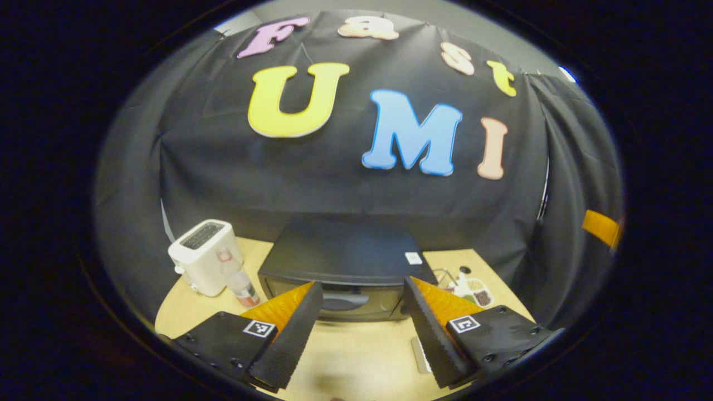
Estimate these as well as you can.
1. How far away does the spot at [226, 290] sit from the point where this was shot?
33.5 centimetres
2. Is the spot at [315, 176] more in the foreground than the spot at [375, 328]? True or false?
false
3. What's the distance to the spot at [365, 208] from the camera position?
65.4 centimetres
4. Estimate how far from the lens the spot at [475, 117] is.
54.8 centimetres
